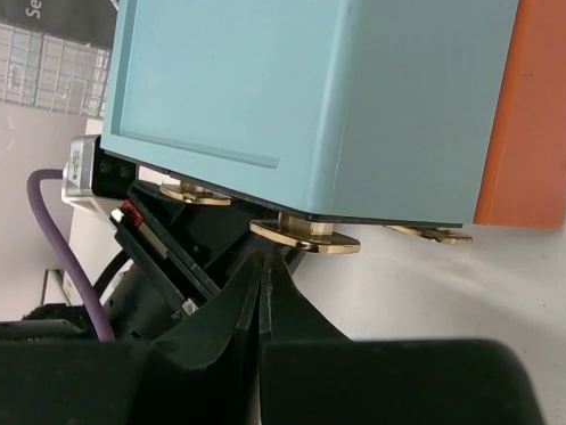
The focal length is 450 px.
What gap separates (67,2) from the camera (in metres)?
0.34

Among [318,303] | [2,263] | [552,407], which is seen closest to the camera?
[552,407]

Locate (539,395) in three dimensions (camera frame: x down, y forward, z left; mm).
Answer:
(80, 197, -112)

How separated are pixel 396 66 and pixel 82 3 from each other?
32.6 cm

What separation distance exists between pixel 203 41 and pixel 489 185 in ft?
0.34

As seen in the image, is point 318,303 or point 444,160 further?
point 318,303

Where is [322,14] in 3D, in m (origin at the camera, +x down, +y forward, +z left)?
(-0.045, 0.100, -0.009)

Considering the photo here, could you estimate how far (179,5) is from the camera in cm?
16.6

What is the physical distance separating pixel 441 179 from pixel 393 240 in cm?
13.9

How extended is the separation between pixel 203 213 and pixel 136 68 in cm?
9.3

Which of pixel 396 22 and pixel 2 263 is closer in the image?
pixel 396 22

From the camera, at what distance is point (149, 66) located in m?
0.19

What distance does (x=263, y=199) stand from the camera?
4.57 inches

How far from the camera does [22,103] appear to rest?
0.39 metres

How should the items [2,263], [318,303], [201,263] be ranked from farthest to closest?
1. [2,263]
2. [318,303]
3. [201,263]

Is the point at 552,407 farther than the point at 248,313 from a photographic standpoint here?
Yes

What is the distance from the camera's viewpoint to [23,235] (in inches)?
35.31

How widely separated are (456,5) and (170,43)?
105mm

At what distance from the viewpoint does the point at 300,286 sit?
0.32m

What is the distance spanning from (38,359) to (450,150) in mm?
118

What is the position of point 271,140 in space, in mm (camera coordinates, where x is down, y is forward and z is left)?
(-18, 113, 3)

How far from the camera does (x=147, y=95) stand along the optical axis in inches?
7.36

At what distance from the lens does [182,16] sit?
0.535ft
